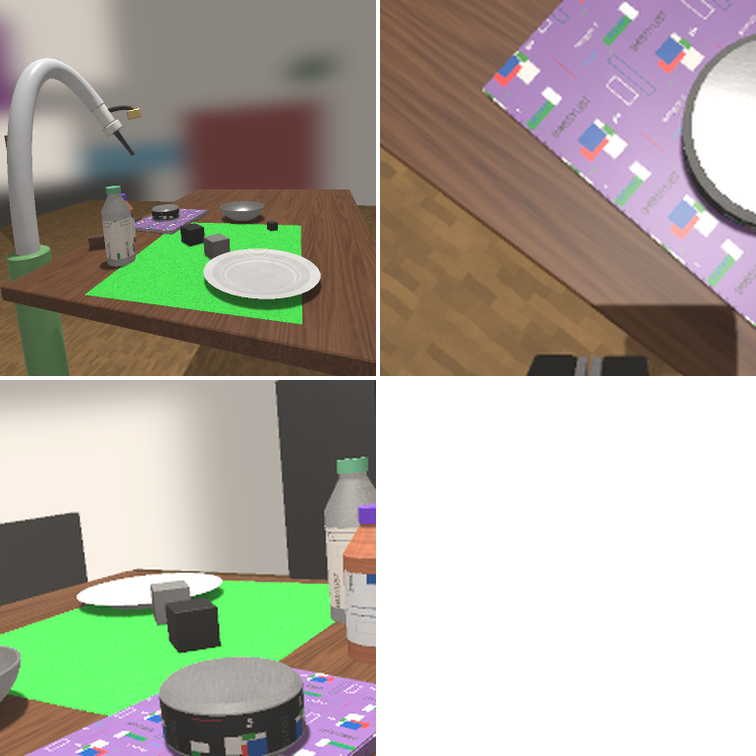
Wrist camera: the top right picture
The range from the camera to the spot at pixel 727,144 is 27.3 centimeters.
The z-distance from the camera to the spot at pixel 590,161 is 31.7 centimeters.
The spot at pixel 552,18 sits 33.0 centimeters from the camera.
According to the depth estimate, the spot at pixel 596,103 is 32.1 centimeters from the camera.
